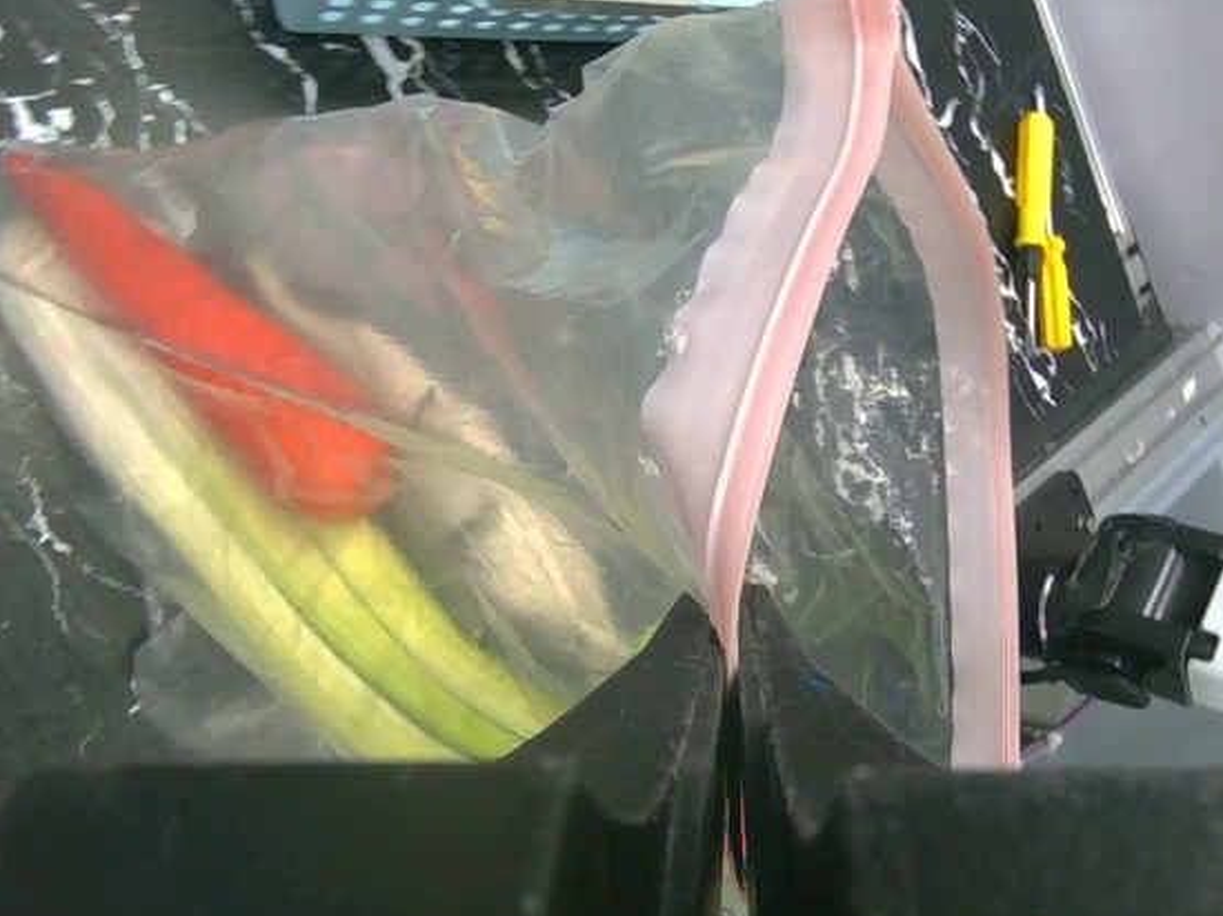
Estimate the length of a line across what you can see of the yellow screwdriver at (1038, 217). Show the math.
Physical span ≈ 14.2 cm
Edge pixels: (1028, 114), (1051, 349)
Span in the image = √((1051 - 1028)² + (349 - 114)²) = 236 px
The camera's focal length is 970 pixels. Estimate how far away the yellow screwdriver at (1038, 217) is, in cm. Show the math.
Depth = focal length × physical span / span in the image = 970 × 14.2 / 236 = 58.4 cm
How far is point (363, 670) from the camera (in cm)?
28.9
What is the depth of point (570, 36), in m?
0.415
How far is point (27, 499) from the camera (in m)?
0.322
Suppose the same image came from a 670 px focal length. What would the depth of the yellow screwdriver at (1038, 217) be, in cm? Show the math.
Depth = focal length × physical span / span in the image = 670 × 14.2 / 236 = 40.3 cm
